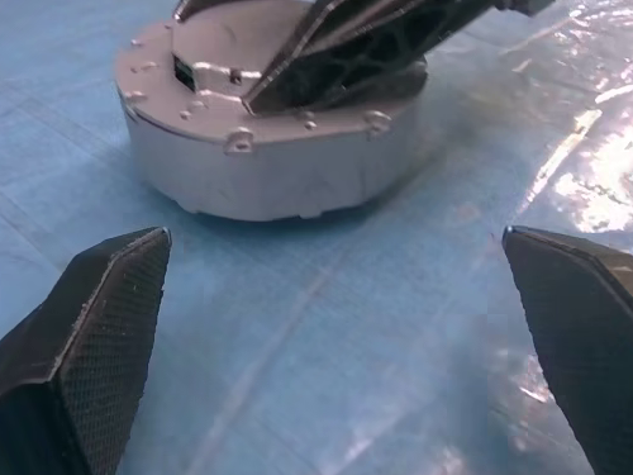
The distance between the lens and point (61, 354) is 2.4 in.
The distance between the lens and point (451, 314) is 4.9 in.
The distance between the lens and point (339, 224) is 5.7 in.
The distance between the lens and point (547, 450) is 3.9 in.
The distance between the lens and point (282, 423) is 4.0 in.
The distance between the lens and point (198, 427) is 3.9 in.
